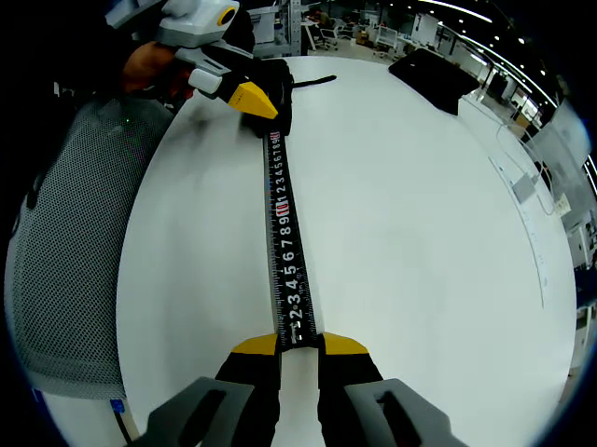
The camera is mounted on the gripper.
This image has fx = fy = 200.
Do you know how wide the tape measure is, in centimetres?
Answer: 2.3 cm
